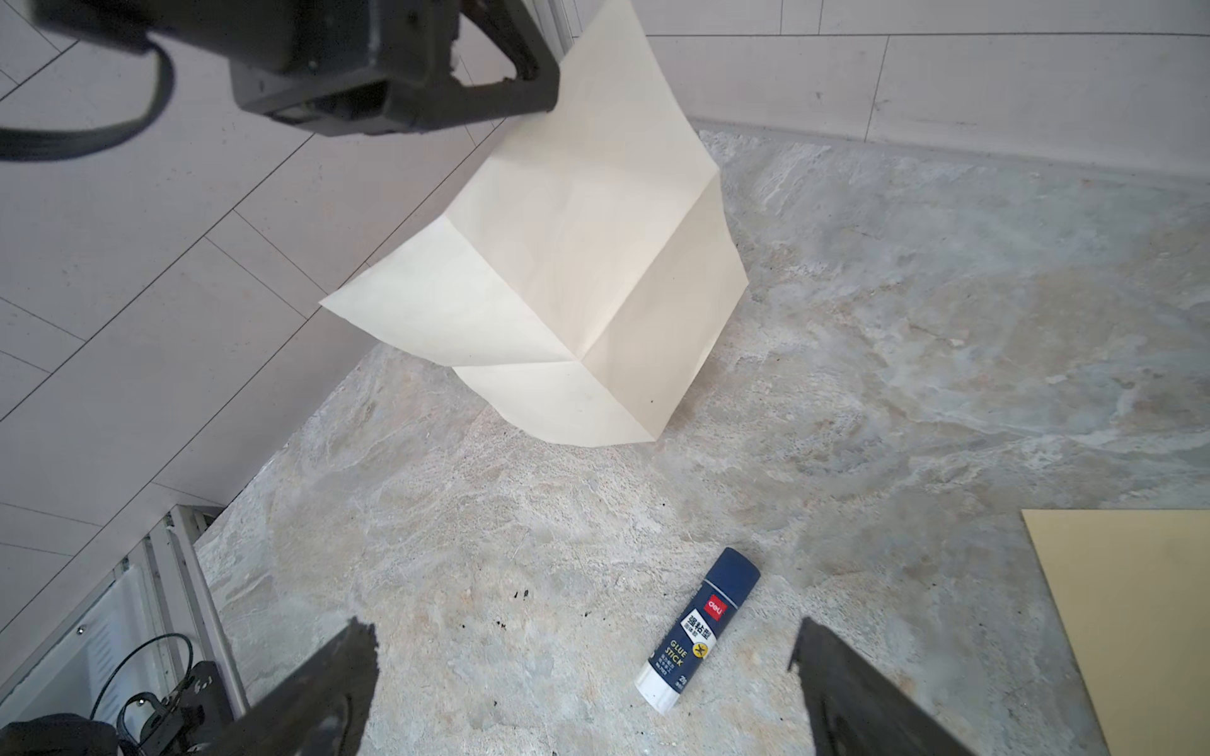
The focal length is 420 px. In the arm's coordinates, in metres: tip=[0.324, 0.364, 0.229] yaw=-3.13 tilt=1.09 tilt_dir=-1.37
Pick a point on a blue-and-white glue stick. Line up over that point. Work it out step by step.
Blue-and-white glue stick: pixel (733, 576)
Where the gripper would land: (694, 688)
Offset right in the image ≈ 0.034 m
Offset up in the image ≈ 0.053 m
Image right, in the arm's axes = (cos(yaw), sin(yaw)) = (cos(-3.13), sin(-3.13)) = (-1.000, -0.012)
Image up, in the arm's axes = (-sin(yaw), cos(yaw)) = (0.012, -1.000)
Move = offset right × image right + offset up × image up = 0.034 × (-1.000, -0.012) + 0.053 × (0.012, -1.000) = (-0.033, -0.053) m
New position = tip + move = (0.324, 0.364) + (-0.033, -0.053) = (0.291, 0.311) m
Distance to move = √((-0.033)² + (-0.053)²) = 0.062 m
Lined up already (within 0.02 m)? 0.062 ≥ 0.02, so no
